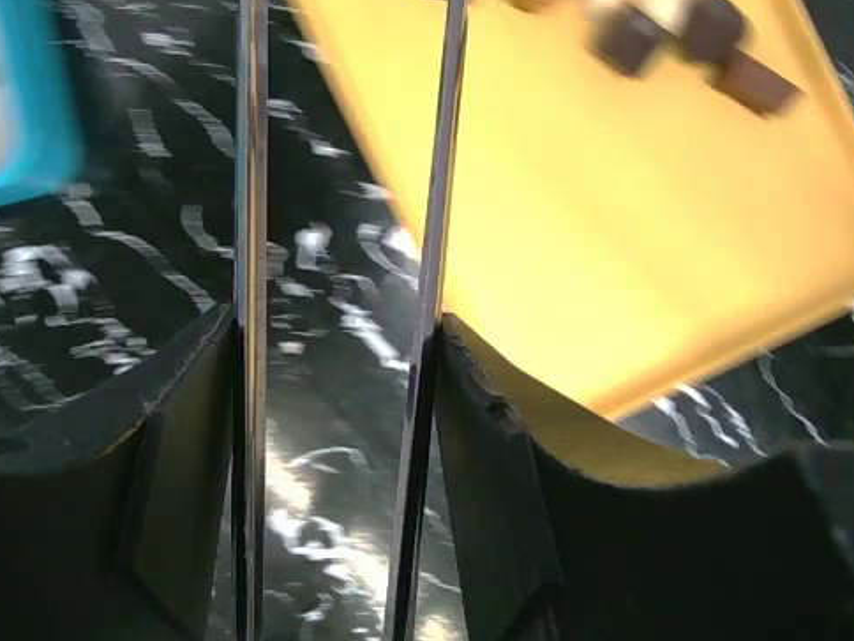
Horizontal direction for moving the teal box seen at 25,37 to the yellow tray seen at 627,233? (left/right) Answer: right
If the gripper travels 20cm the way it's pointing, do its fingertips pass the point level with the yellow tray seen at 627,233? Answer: yes
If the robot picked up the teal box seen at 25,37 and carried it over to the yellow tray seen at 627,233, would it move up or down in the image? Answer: down
